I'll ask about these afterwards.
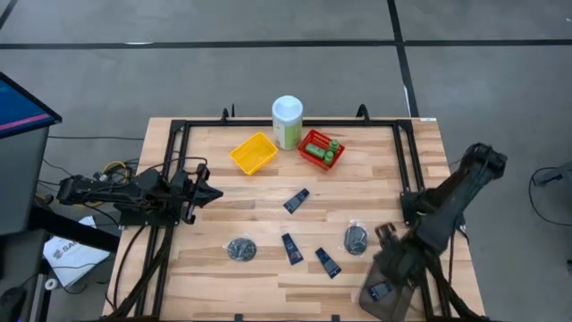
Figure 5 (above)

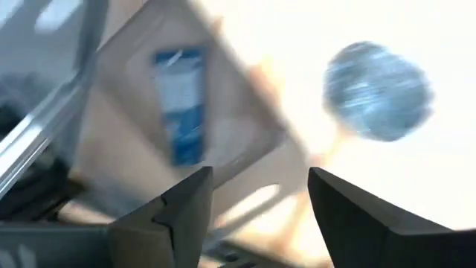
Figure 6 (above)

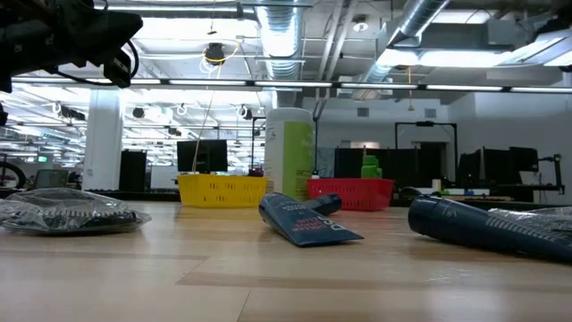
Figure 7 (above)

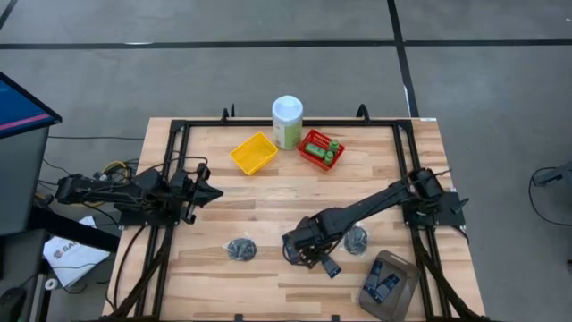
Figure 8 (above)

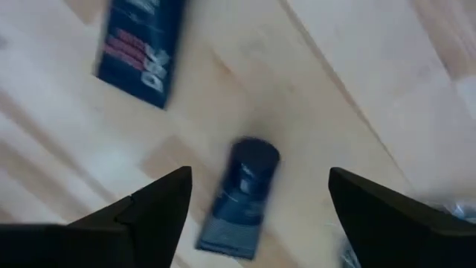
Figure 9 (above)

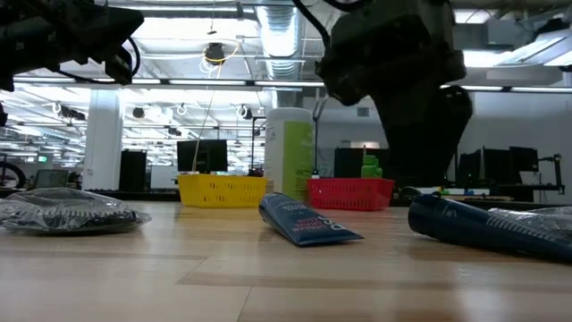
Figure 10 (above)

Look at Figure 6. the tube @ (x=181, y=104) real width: 4.0 centimetres
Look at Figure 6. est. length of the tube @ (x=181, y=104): 10.8 centimetres
